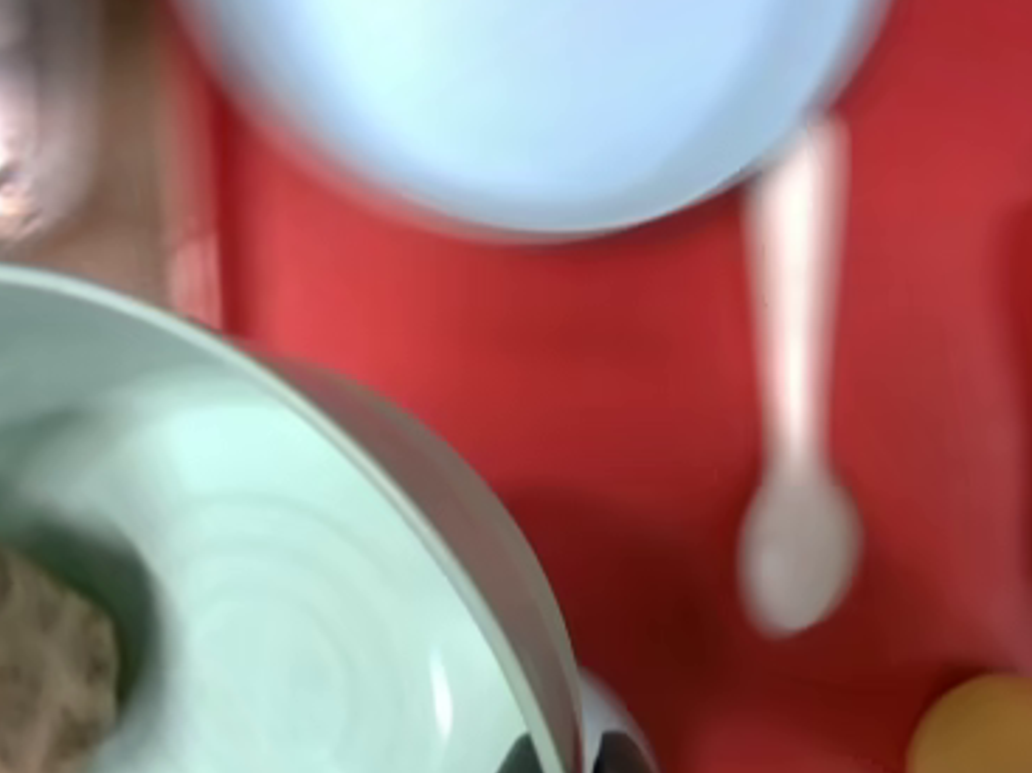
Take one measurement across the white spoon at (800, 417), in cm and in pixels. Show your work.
Physical span ~ 15.1 cm
Endpoints: (800, 133), (800, 631)
Span in the image = 631 - 133 = 498 px
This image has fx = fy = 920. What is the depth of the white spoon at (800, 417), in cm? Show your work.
Depth = focal length * physical span / span in the image = 920 * 15.1 / 498 = 27.9 cm
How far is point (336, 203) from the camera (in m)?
0.26
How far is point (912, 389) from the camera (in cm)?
28.6
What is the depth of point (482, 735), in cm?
13.0
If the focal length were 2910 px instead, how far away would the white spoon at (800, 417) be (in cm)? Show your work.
Depth = focal length * physical span / span in the image = 2910 * 15.1 / 498 = 88.2 cm
